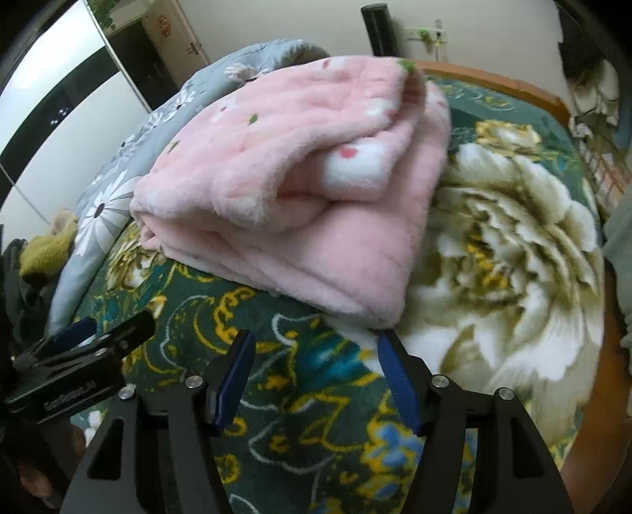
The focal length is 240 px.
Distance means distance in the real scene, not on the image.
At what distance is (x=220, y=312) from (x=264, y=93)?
0.197m

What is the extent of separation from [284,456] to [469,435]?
0.343 feet

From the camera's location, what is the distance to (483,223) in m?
0.137

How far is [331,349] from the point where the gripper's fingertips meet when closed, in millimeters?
15

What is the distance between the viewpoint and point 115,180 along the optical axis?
332mm

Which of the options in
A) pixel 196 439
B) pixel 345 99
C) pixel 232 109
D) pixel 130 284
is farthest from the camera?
pixel 130 284

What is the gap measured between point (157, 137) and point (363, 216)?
0.474 m

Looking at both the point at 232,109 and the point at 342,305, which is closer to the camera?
the point at 342,305

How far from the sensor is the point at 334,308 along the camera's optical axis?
11.2 cm

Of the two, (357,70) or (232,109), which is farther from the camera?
(232,109)

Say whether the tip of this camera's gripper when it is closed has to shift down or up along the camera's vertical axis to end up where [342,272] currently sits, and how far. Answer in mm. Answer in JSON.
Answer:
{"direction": "up", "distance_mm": 36}

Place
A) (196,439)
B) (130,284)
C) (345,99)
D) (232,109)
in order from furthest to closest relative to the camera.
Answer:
(130,284)
(232,109)
(345,99)
(196,439)

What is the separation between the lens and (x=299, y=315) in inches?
6.06

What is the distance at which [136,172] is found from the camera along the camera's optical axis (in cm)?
32.2

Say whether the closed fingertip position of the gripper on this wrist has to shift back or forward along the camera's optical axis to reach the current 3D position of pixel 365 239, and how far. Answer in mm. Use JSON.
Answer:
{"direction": "back", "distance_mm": 24}

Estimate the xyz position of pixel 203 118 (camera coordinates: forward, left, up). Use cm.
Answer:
(21.8, 12.9, 17.8)

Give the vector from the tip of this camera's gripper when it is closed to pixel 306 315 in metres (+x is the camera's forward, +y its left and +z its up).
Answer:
(0.023, 0.006, 0.009)

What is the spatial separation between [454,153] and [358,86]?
0.352ft

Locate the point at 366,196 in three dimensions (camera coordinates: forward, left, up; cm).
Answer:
(10.2, -2.3, 3.3)

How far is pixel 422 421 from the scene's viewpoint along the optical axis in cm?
5.9

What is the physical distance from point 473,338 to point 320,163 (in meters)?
0.123

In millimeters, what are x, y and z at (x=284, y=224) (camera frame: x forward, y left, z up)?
(104, 13, 20)

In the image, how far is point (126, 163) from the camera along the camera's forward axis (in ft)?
1.185

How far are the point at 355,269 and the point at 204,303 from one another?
0.137 m

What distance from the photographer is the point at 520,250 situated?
11.9 centimetres

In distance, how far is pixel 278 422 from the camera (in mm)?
121

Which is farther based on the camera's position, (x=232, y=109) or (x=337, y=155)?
(x=232, y=109)
